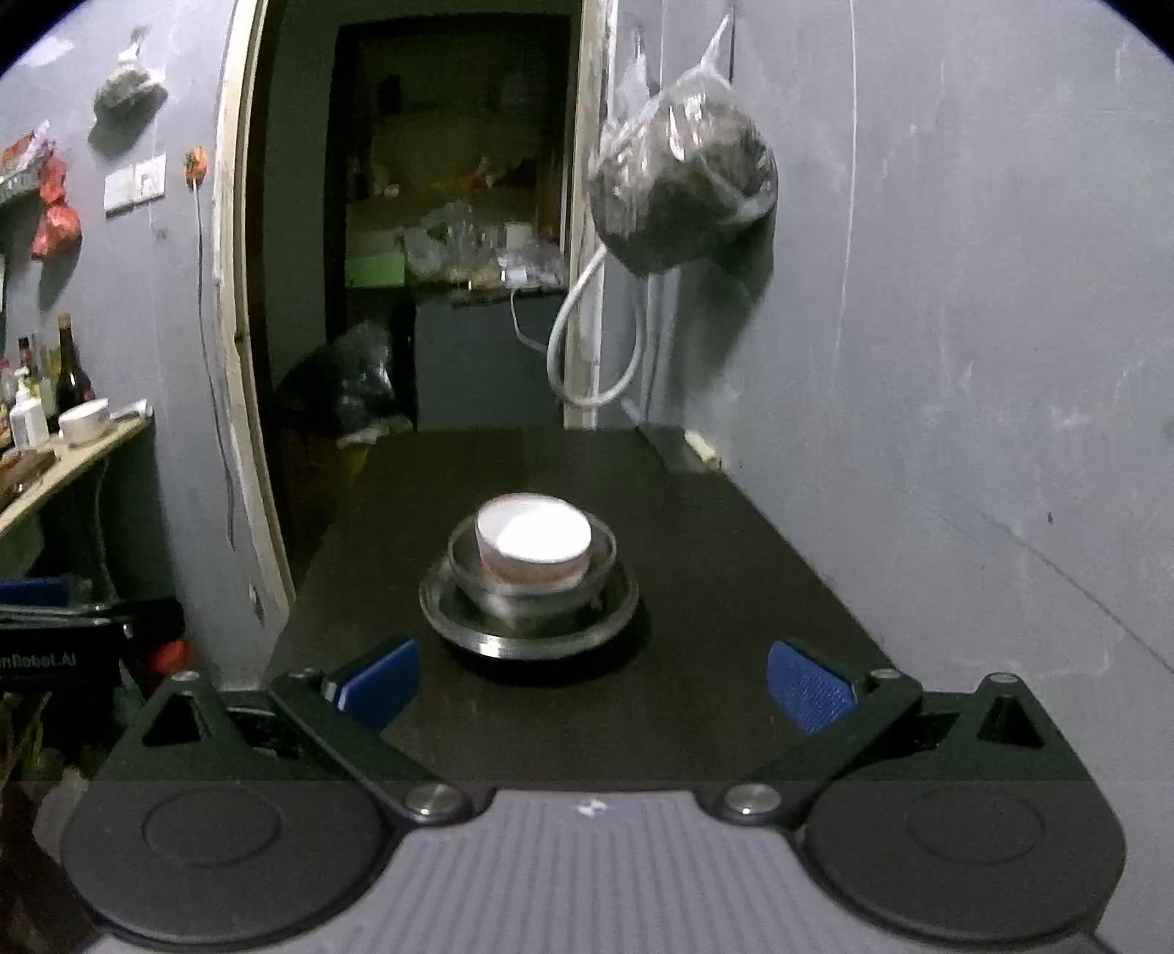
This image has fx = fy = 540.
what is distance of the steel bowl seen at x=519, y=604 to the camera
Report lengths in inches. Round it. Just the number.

14

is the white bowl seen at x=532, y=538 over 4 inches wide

No.

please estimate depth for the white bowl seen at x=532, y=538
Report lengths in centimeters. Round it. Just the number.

39

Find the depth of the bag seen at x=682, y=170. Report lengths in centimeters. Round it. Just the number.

50

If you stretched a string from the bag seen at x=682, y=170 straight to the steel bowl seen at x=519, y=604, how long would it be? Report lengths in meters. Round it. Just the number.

0.47

